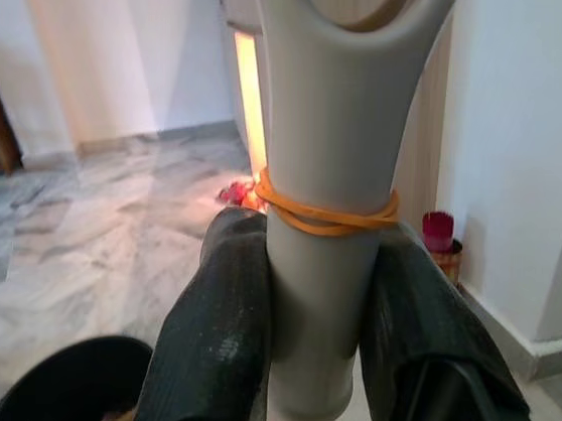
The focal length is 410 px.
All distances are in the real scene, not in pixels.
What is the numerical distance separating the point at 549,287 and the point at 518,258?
92mm

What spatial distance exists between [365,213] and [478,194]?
1081 mm

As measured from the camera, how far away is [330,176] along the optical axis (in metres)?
0.06

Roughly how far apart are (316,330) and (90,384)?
0.94 meters

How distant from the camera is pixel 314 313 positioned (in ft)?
0.25

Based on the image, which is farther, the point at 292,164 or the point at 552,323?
the point at 552,323

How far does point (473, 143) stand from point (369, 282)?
41.91 inches

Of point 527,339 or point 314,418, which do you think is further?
point 527,339

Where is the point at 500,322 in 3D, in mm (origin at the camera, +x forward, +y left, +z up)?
(1029, -545, -279)

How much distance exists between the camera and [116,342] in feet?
2.77

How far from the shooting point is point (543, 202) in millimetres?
844

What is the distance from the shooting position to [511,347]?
39.45 inches

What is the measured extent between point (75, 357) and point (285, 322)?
89.9 cm

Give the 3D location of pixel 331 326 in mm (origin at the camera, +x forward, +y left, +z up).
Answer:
(78, -10, -22)

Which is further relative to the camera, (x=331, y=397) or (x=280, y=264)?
(x=331, y=397)

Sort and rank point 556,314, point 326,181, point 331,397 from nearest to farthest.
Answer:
point 326,181, point 331,397, point 556,314

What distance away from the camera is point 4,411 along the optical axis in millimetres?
746

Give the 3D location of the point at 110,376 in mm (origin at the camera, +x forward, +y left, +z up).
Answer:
(860, 354, -343)

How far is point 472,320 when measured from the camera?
0.07 meters

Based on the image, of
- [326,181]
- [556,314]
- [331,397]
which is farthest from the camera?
[556,314]

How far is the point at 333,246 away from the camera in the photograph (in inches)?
2.62

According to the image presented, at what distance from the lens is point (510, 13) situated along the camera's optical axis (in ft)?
2.75

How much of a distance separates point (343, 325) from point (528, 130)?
93.4cm
